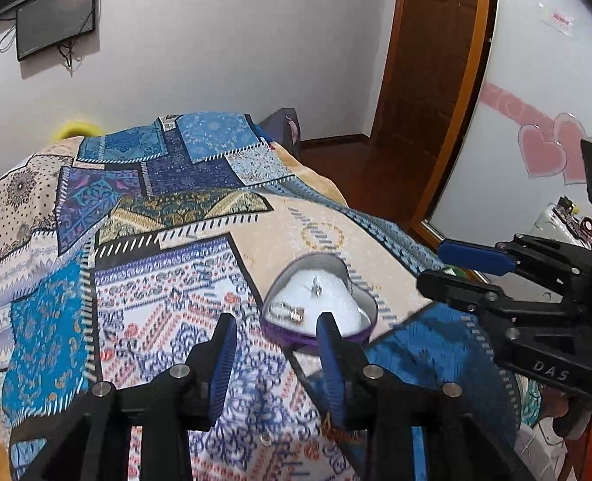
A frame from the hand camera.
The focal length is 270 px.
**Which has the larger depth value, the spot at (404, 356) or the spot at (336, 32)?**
the spot at (336, 32)

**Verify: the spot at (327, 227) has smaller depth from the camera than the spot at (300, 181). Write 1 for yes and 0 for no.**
1

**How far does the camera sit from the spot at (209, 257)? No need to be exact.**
around 292 mm

